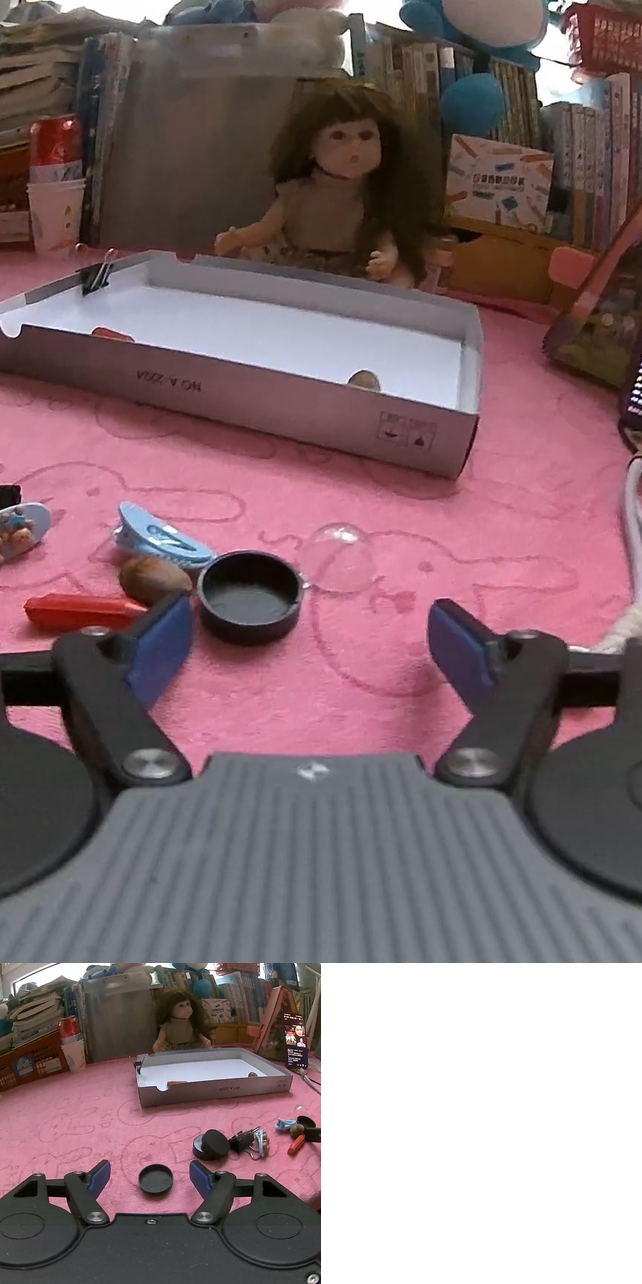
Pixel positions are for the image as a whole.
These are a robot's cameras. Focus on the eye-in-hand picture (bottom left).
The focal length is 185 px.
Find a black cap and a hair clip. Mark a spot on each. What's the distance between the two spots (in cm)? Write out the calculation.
Black cap: pixel (155, 1178), depth: about 17.3 cm
Hair clip: pixel (260, 1139), depth: about 18.4 cm
Gap across the image: about 12.6 cm
Depth gap = 18.4 - 17.3 = 1.1 cm
Distance = sqrt(gap across the image^2 + depth gap^2) = sqrt(12.6^2 + 1.1^2) = 12.6 cm
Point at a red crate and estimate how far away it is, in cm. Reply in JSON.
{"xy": [26, 1067], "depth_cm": 55.3}
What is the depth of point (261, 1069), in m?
0.381
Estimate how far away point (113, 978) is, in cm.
49.3
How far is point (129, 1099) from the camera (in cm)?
32.5
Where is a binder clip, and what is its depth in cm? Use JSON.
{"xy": [241, 1139], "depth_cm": 18.6}
